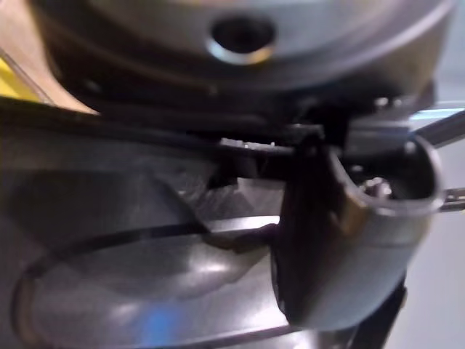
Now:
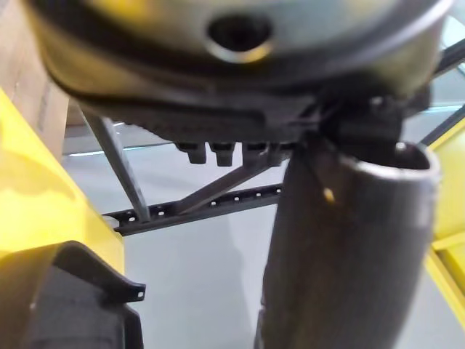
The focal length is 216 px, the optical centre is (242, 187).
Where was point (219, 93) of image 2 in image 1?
on the gripper
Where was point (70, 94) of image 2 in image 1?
on the gripper
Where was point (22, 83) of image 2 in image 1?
hidden
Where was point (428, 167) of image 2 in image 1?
on the gripper
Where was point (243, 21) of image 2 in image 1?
on the gripper
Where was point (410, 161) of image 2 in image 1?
on the gripper
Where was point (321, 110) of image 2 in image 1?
on the gripper
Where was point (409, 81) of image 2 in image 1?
on the gripper
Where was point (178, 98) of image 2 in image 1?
on the gripper
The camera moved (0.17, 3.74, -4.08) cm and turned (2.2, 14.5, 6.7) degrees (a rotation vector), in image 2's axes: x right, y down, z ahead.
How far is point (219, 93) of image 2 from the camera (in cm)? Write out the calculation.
In image 1: it moves with the camera, so can't triangulate
Estimated depth ≈ 4.9 cm
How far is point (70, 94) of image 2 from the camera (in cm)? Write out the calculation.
In image 1: it moves with the camera, so can't triangulate
Estimated depth ≈ 5.4 cm
